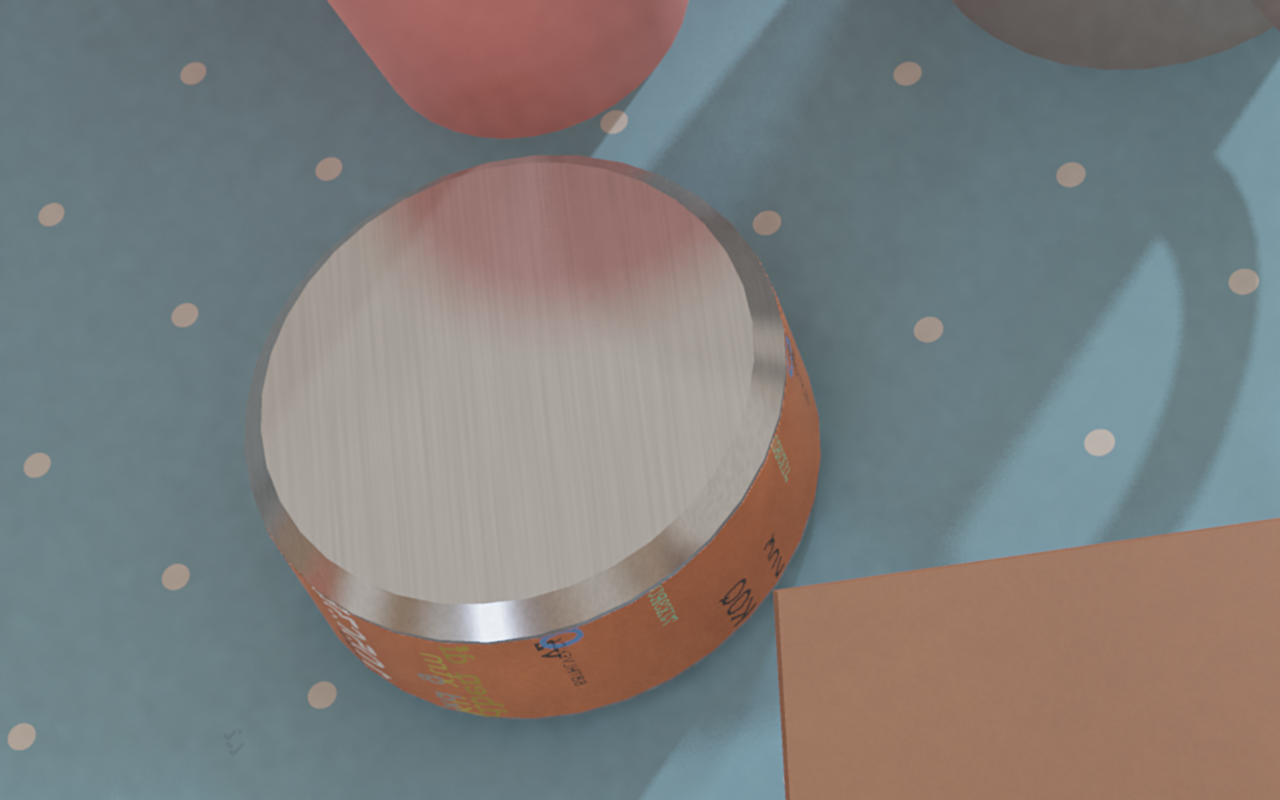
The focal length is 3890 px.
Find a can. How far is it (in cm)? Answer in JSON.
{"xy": [535, 437], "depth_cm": 57.9}
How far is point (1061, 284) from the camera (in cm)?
61.2
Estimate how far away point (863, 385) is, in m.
0.61
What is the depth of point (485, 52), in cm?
62.5
